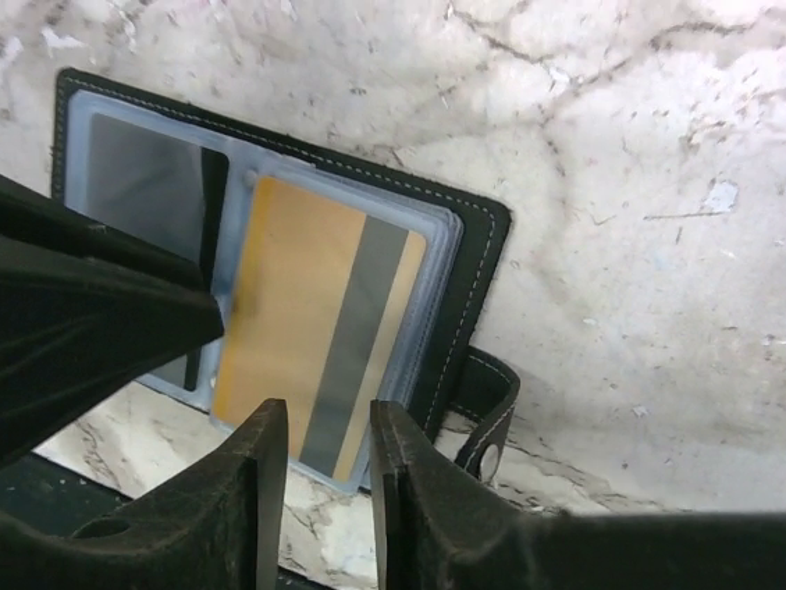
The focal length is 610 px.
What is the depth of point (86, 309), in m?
0.15
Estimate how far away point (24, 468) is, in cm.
28.3
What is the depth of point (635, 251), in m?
0.15
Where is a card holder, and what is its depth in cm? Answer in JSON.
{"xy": [342, 249], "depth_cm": 17.2}
